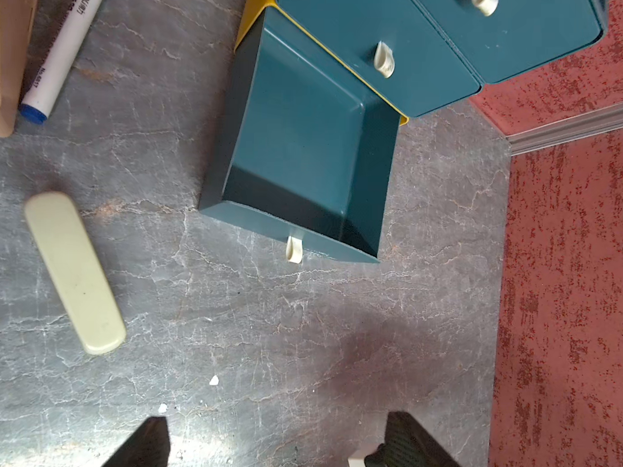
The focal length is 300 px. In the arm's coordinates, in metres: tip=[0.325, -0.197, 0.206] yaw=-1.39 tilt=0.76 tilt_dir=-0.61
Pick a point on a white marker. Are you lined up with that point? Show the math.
White marker: pixel (39, 98)
Spot straight below the gripper: (148, 328)
Offset right in the image ≈ -0.075 m
Offset up in the image ≈ 0.157 m
Image right, in the arm's axes = (cos(yaw), sin(yaw)) = (cos(-1.39), sin(-1.39)) = (0.180, -0.984)
Image up, in the arm's axes = (-sin(yaw), cos(yaw)) = (0.984, 0.180)
Move = offset right × image right + offset up × image up = -0.075 × (0.180, -0.984) + 0.157 × (0.984, 0.180) = (0.141, 0.102) m
New position = tip + move = (0.325, -0.197) + (0.141, 0.102) = (0.466, -0.095) m
Length of the move = √(0.141² + 0.102²) = 0.174 m
Lined up (within 0.02 m)? 0.174 ≥ 0.02, so no
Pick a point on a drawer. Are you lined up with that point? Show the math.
Drawer: pixel (354, 18)
Spot straight below the gripper: (148, 328)
Offset right in the image ≈ 0.124 m
Offset up in the image ≈ 0.229 m
Image right, in the arm's axes = (cos(yaw), sin(yaw)) = (cos(-1.39), sin(-1.39)) = (0.180, -0.984)
Image up, in the arm's axes = (-sin(yaw), cos(yaw)) = (0.984, 0.180)
Move = offset right × image right + offset up × image up = 0.124 × (0.180, -0.984) + 0.229 × (0.984, 0.180) = (0.248, -0.081) m
New position = tip + move = (0.325, -0.197) + (0.248, -0.081) = (0.573, -0.278) m
Length of the move = √(0.248² + (-0.081)²) = 0.261 m
Lined up (within 0.02 m)? 0.261 ≥ 0.02, so no
